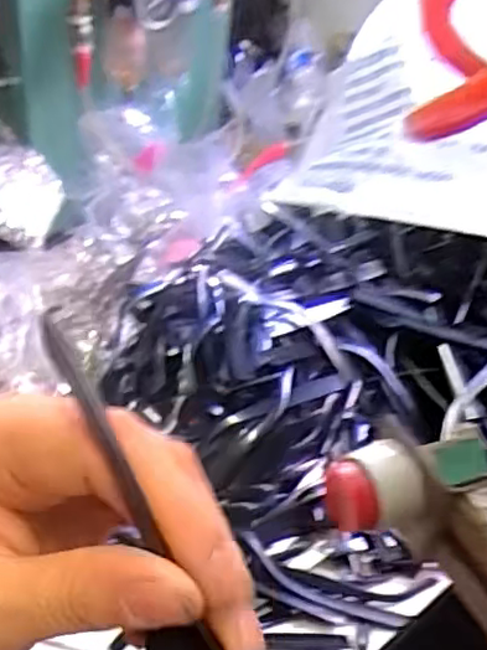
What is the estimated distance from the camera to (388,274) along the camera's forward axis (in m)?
0.660

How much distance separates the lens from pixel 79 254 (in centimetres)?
79.4

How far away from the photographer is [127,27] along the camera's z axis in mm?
761

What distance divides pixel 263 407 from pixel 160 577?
42.2cm

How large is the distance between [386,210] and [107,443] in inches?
20.84

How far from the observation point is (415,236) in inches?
25.96

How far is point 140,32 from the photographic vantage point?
2.486ft

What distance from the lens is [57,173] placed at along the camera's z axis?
0.846 meters

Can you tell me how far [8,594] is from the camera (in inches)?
6.71

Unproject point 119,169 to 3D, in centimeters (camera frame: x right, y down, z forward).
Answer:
(-13.6, -15.9, 84.0)

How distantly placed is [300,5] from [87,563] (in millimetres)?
1355

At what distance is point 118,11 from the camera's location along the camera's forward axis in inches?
29.58

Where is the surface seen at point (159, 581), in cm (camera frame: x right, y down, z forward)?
(-1.9, 5.7, 15.9)

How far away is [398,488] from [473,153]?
47.0cm

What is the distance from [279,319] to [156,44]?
344 millimetres

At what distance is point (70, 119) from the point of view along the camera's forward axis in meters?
0.813

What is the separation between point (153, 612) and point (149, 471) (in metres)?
0.033

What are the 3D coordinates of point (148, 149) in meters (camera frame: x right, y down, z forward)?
(-0.104, -0.178, 0.837)
